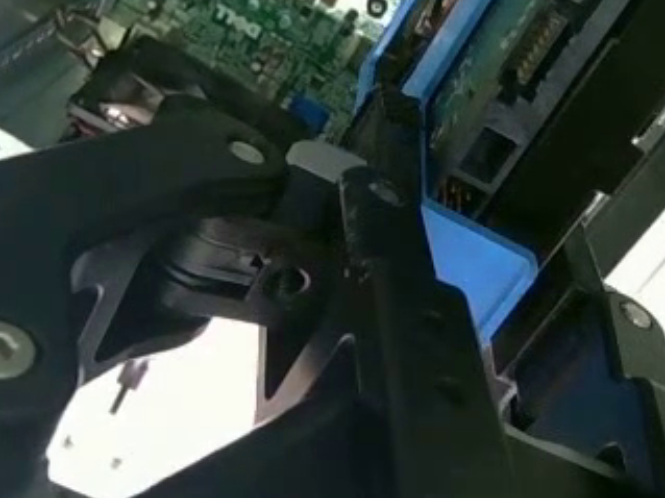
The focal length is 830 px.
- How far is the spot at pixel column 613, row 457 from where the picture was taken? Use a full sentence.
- Measured from the camera, the spot at pixel column 613, row 457 is 3.9 inches away.
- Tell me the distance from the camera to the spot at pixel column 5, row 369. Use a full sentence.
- In this image, the depth of the spot at pixel column 5, row 369 is roughly 2.7 inches.
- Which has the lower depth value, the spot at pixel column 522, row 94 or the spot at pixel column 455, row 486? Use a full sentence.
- Of the spot at pixel column 522, row 94 and the spot at pixel column 455, row 486, the one in front from the camera's view is the spot at pixel column 455, row 486.
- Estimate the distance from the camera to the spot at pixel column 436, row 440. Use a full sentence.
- The spot at pixel column 436, row 440 sits 2.9 inches from the camera.
